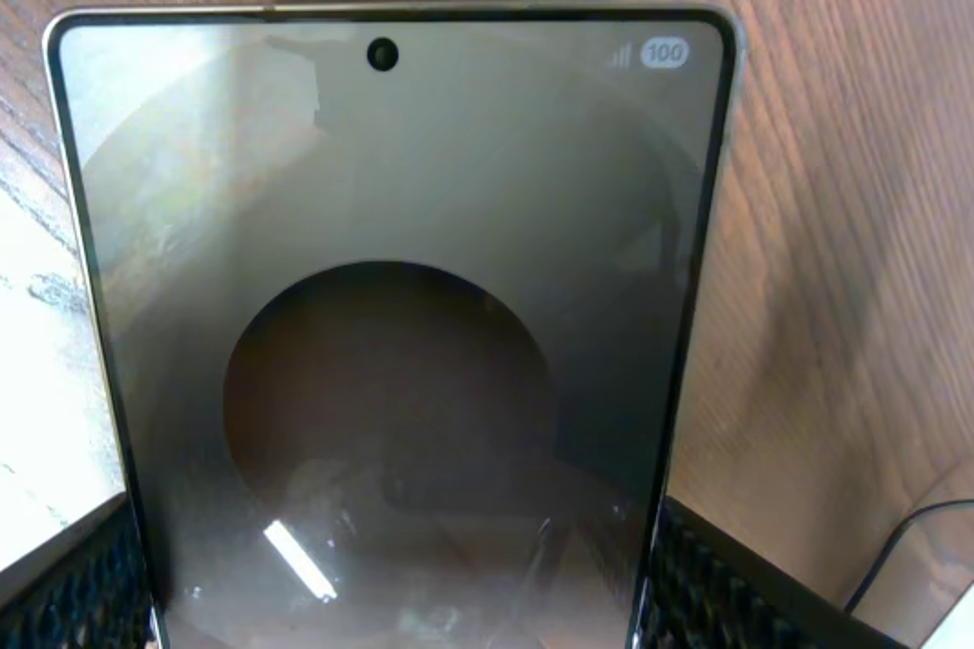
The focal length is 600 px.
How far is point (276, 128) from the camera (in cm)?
7.2
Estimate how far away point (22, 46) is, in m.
0.155
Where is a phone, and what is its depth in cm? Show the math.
Position in the image: (393, 183)
Edges: (97, 331), (689, 324)
Size in pixels = sqrt((689 - 97)^2 + (331 - 324)^2) = 592 px
True size ≈ 8.0 cm
Distance from the camera = focal length * true size / size in pixels = 600 * 8.0 / 592 = 8.1 cm
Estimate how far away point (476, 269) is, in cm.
7.8
